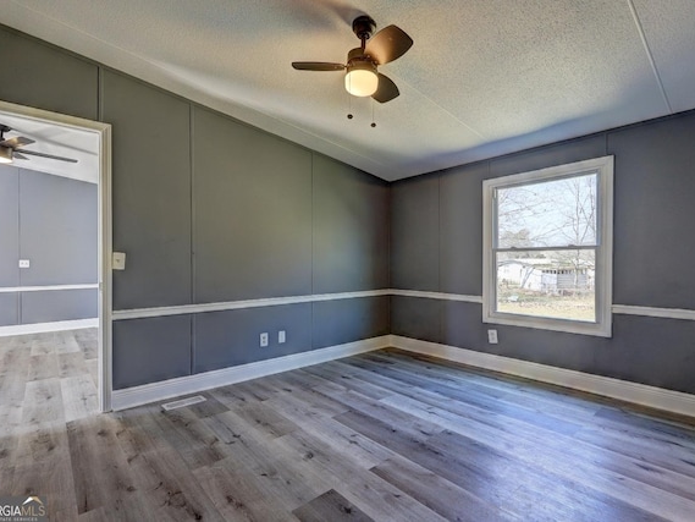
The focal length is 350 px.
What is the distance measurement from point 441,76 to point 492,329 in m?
2.75

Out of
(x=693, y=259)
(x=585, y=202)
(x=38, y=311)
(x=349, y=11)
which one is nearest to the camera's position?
(x=349, y=11)

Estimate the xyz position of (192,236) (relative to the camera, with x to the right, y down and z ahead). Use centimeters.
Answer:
(-151, -24, 347)

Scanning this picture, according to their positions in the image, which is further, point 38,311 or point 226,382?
point 38,311

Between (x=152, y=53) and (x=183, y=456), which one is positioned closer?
(x=183, y=456)

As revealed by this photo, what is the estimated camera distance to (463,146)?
3.75 metres

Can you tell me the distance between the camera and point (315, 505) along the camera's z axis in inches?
71.0

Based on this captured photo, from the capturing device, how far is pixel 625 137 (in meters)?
3.02

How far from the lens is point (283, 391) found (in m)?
3.41

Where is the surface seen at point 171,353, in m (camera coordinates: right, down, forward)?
(-1.64, 0.87, 3.33)

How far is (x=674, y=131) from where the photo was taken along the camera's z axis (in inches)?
109

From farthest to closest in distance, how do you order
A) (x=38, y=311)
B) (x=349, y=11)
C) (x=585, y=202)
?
(x=38, y=311), (x=585, y=202), (x=349, y=11)

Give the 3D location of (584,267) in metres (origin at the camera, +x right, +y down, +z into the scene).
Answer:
(2.30, 0.06, 3.29)

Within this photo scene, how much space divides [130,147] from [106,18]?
981mm

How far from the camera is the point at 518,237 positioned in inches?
149

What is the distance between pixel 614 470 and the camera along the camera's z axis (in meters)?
2.02

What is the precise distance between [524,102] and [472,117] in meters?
0.46

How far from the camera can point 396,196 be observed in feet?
16.9

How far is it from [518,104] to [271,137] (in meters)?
2.57

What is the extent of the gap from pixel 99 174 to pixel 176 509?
8.61ft

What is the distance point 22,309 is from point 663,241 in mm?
8979

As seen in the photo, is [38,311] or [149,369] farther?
[38,311]

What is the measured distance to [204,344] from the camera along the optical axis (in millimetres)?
3535
